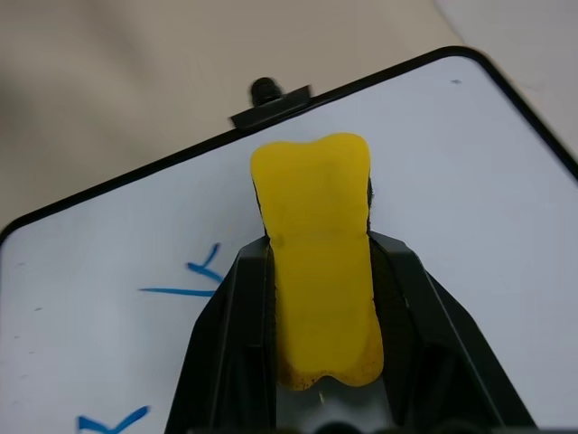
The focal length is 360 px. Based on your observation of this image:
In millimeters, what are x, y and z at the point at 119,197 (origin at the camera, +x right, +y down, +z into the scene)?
(-64, -7, 138)

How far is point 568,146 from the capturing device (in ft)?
0.381

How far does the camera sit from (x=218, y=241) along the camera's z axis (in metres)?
0.125

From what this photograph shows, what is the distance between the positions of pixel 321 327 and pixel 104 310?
0.081m

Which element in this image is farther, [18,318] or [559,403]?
[18,318]

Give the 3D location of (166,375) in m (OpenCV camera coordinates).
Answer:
(-0.037, 0.050, 0.112)

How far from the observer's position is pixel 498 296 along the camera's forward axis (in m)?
0.104

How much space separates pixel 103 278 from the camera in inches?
4.99

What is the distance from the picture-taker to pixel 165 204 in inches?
5.25

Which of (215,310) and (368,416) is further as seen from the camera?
(368,416)

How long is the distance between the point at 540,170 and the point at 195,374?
119mm

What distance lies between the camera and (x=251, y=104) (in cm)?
14.2

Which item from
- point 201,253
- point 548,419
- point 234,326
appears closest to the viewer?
point 234,326

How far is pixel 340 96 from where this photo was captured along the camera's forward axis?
0.138m

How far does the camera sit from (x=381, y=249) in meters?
0.087

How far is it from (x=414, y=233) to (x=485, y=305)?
29 millimetres

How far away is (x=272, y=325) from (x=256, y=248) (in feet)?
0.082

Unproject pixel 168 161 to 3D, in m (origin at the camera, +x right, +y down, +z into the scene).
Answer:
(-0.046, -0.022, 0.140)

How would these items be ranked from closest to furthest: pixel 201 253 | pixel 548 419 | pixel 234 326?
pixel 234 326 < pixel 548 419 < pixel 201 253

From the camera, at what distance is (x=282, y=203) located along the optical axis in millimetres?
97

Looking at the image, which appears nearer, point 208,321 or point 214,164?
point 208,321

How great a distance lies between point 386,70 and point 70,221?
5.38 inches
